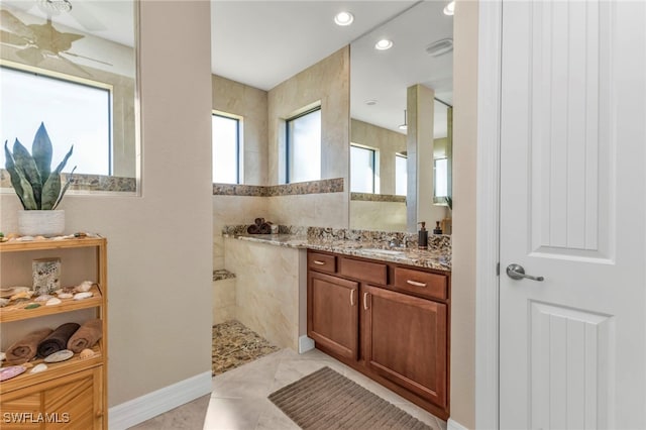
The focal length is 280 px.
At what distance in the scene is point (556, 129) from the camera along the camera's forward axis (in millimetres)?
1196

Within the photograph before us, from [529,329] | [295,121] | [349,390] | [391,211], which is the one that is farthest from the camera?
[295,121]

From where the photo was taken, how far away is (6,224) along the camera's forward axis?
1.30 m

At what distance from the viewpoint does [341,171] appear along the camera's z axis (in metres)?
2.86

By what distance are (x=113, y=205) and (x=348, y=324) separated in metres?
1.69

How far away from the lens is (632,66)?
104 centimetres

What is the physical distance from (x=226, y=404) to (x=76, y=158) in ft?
5.51

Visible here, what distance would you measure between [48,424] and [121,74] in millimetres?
1705

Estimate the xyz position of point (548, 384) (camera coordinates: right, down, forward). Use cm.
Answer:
(99, 74, 124)

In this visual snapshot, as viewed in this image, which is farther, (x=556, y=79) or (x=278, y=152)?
(x=278, y=152)

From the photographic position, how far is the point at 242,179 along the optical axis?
3711 millimetres

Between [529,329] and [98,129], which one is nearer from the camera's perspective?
[529,329]

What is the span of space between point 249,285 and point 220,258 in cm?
72

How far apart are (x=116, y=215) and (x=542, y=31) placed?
225 cm

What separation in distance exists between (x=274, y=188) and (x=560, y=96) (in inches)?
122

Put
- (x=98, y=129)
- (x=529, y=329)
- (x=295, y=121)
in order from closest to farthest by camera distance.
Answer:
(x=529, y=329) < (x=98, y=129) < (x=295, y=121)

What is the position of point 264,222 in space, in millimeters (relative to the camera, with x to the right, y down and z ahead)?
(-770, 100, 3764)

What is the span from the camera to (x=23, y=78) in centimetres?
141

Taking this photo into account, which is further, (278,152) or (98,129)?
(278,152)

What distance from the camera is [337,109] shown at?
9.47 ft

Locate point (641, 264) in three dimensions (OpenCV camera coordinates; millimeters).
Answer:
(1160, 182, 1034)

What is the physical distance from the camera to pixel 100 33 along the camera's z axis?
160cm

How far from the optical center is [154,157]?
1.68m
